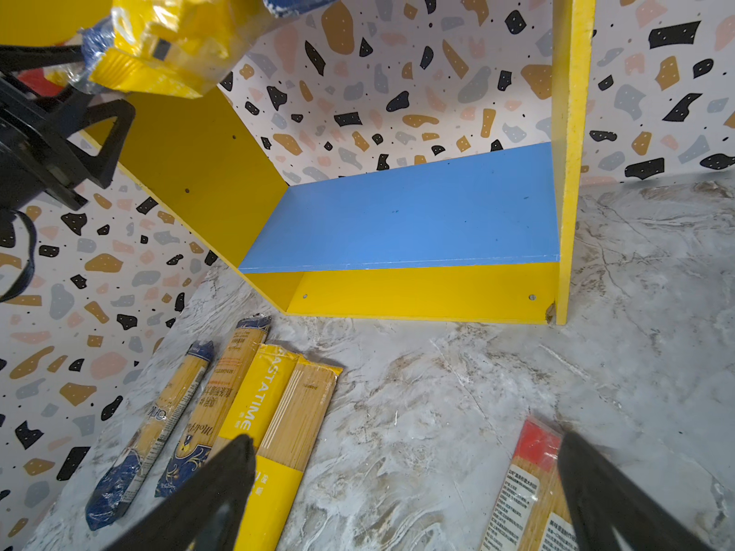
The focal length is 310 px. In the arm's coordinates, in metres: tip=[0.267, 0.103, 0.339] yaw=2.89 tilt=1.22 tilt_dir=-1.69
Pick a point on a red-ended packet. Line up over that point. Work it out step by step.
Red-ended packet: at (528, 525)
Spot straight below the gripper: (504, 531)
Gap right in the picture ≈ 0.025 m
Gap up in the picture ≈ 0.003 m
Picture right, in the arm's axes = (cos(yaw), sin(yaw)) = (cos(2.89), sin(2.89)) = (-0.969, 0.249)
Picture up, in the arm's axes = (-sin(yaw), cos(yaw)) = (-0.249, -0.969)
Move = gap right · picture right + gap up · picture up = 0.025 · (-0.969, 0.249) + 0.003 · (-0.249, -0.969) = (-0.025, 0.003) m
New position = tip + move = (0.267, 0.103) + (-0.025, 0.003) = (0.242, 0.106) m
Length of the move = √((-0.025)² + 0.003²) = 0.025 m
Lined up to begin with (within 0.02 m)? 0.025 ≥ 0.02, so no
